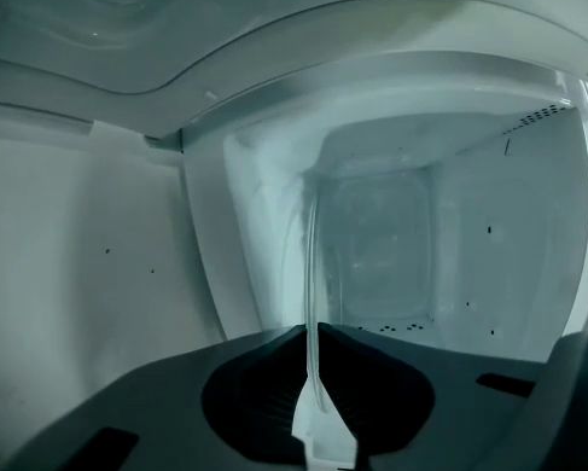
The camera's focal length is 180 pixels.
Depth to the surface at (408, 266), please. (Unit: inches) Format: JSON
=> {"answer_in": 11.1}
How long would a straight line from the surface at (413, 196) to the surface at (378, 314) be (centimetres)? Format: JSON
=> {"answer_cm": 22.4}
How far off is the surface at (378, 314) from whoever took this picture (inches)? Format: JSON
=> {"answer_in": 12.2}
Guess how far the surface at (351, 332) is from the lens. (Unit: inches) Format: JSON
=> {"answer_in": 3.3}
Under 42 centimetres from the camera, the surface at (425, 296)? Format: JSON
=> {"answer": true}
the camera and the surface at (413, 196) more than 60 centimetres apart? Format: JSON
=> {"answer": false}
